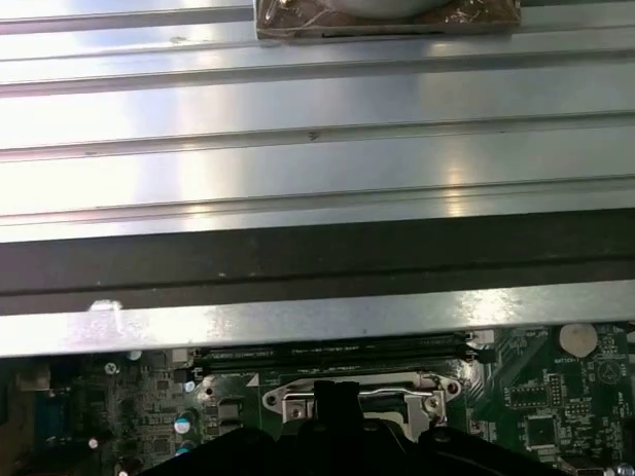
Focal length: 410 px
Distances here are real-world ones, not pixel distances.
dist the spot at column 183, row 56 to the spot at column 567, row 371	28cm
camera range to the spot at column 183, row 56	25cm
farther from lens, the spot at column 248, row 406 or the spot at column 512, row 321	the spot at column 248, row 406
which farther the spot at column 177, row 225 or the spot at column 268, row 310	the spot at column 177, row 225
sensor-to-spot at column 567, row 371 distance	21cm
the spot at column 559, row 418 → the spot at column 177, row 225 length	23cm
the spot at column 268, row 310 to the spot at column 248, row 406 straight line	16cm
